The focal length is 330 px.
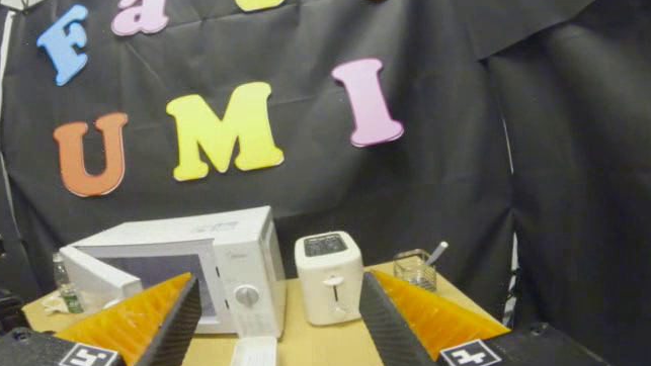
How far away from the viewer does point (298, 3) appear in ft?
3.277

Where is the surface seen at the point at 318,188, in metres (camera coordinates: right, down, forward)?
(-0.021, 0.020, 1.006)

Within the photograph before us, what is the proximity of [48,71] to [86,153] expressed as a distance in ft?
1.495

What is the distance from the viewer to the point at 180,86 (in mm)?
988

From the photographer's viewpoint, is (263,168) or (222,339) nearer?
(222,339)

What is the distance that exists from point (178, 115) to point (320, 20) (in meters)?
0.622

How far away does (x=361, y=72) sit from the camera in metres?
1.003

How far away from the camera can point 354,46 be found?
100.7 centimetres

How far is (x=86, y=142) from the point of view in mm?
922

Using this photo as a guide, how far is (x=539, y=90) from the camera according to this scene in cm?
75.7

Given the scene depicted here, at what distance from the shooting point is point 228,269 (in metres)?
0.514

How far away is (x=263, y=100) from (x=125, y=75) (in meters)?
0.527

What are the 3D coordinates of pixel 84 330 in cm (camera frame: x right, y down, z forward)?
(-7.8, 6.2, 7.8)

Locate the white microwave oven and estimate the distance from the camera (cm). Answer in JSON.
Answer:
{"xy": [213, 270], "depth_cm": 53.2}

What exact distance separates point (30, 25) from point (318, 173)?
143.8cm

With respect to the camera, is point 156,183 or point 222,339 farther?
point 156,183

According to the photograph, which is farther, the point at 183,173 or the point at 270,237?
the point at 183,173

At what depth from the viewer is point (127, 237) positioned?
58.1 centimetres
